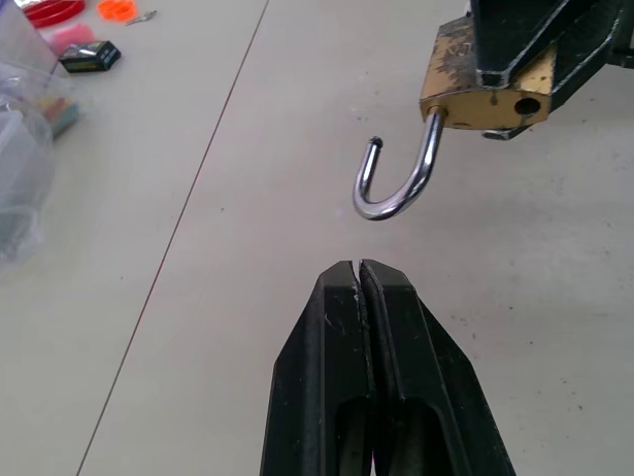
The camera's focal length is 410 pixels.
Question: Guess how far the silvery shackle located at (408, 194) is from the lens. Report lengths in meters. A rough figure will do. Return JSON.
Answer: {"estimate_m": 0.10}

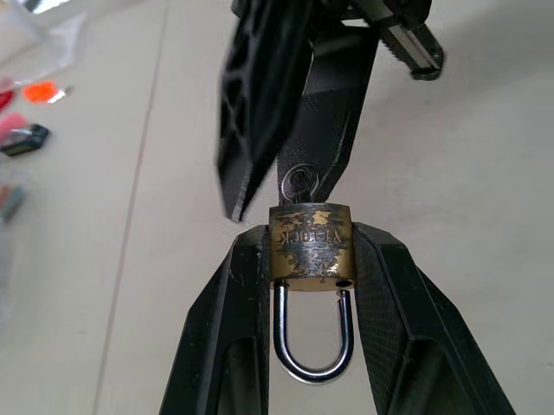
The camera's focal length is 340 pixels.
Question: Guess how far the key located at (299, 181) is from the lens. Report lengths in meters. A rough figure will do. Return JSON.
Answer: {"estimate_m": 0.11}

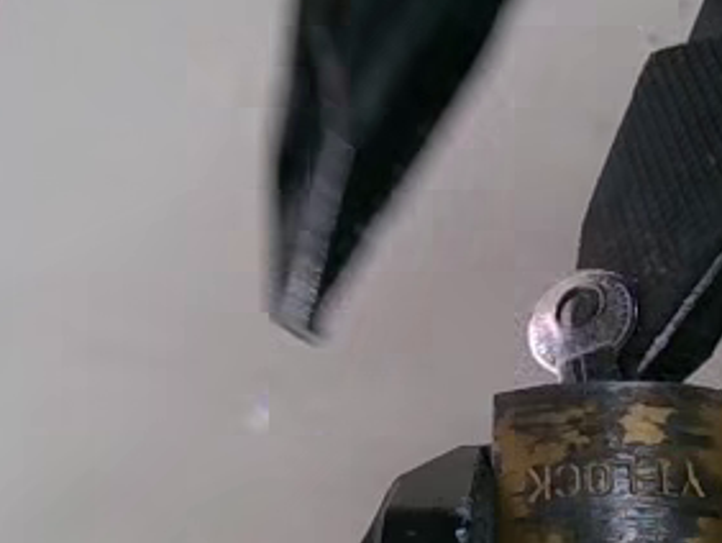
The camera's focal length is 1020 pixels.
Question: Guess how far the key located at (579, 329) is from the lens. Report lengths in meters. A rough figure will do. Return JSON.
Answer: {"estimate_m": 0.11}

